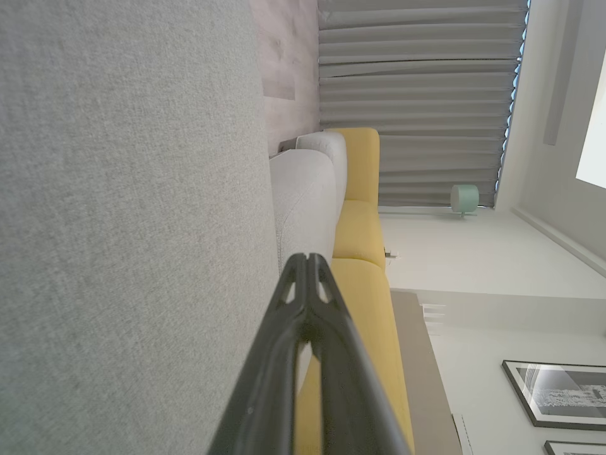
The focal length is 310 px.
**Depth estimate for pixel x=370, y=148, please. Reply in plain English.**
The photo places pixel x=370, y=148 at a depth of 2.92 meters.

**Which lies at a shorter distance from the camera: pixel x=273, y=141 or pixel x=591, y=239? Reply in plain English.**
Comparing pixel x=273, y=141 and pixel x=591, y=239, the smaller distance from the camera belongs to pixel x=273, y=141.

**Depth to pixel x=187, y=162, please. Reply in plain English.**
The range from the camera to pixel x=187, y=162 is 0.20 meters.

